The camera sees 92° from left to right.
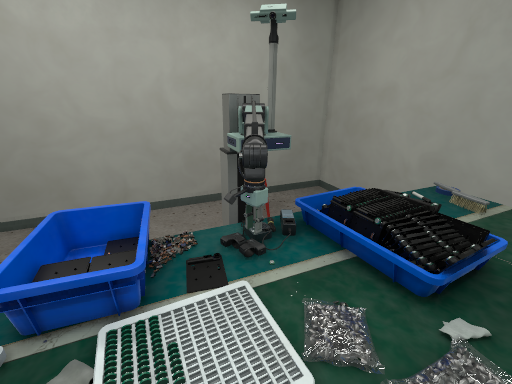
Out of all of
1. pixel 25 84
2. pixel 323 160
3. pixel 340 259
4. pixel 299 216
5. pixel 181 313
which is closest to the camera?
pixel 181 313

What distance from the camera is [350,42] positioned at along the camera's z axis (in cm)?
295.1

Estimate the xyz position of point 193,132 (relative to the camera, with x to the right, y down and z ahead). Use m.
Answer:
(-0.722, -0.687, 2.841)

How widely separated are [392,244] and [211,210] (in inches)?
94.31

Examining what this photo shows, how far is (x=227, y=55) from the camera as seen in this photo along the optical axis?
272.2cm

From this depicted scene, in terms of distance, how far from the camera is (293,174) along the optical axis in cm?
360.4

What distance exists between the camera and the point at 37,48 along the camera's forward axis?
2.099 metres

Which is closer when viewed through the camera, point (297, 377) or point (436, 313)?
point (297, 377)

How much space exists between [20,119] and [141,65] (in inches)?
46.02

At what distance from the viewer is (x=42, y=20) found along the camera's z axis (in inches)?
80.99

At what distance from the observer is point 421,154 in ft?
7.732

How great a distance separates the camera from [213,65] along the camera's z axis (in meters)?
2.698

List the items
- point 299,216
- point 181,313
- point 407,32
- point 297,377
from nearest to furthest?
point 297,377 → point 181,313 → point 299,216 → point 407,32

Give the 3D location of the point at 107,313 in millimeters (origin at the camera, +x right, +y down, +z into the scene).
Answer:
(-350, 286, 580)

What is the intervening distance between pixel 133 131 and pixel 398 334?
2.769 metres

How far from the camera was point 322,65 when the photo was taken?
3.227 meters

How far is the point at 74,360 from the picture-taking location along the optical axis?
0.485 m

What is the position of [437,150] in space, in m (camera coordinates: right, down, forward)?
(1.639, -0.375, 2.222)

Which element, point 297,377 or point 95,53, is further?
point 95,53

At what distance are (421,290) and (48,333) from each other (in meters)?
0.898

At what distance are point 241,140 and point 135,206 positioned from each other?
0.734 meters

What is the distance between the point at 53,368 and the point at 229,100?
1.442 m

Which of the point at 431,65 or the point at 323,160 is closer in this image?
the point at 431,65
